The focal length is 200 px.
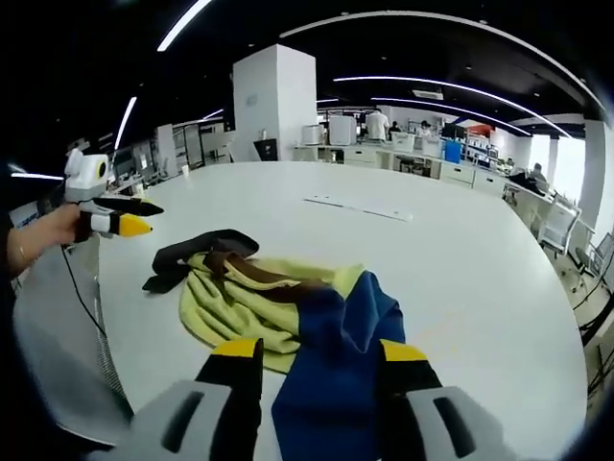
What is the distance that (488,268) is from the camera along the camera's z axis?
0.268 metres

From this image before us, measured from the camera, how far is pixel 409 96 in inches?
166.36

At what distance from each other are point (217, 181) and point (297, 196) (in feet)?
1.873

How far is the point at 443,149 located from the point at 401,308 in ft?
7.507

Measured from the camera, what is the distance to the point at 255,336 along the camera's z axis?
18.3 cm

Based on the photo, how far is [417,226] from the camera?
16.05 inches

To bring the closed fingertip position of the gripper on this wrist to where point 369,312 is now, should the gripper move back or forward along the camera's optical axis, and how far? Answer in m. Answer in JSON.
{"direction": "forward", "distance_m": 0.061}

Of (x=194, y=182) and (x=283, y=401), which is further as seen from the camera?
(x=194, y=182)

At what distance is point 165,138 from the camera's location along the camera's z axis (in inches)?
160.79

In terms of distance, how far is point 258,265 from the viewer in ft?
0.943

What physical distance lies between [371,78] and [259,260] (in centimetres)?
522.4

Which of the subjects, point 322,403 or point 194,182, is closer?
point 322,403

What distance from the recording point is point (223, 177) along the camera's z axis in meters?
0.992

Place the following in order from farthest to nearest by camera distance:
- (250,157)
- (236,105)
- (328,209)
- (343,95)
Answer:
(343,95) > (236,105) > (250,157) > (328,209)

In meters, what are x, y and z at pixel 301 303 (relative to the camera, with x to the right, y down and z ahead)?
(-0.016, 0.062, 0.214)

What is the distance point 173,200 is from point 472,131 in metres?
6.246

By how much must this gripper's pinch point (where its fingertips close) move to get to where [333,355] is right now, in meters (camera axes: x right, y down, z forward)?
(0.004, 0.043, 0.035)

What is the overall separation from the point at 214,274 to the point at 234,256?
40 millimetres

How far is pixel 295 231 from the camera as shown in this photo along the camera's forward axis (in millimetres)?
398

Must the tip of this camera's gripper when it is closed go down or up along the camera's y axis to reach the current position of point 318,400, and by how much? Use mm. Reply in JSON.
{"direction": "down", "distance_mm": 72}

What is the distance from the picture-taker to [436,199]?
1.888ft

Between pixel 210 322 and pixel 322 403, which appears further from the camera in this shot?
pixel 210 322

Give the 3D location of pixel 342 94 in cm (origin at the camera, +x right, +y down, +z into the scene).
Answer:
(77.6, -464.2, 486.9)

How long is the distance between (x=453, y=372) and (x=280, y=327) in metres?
0.189

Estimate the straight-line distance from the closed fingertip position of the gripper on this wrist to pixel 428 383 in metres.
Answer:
0.078

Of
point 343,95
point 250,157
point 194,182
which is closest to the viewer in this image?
point 194,182

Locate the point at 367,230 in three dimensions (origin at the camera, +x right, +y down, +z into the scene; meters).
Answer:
(0.103, -0.033, 0.397)
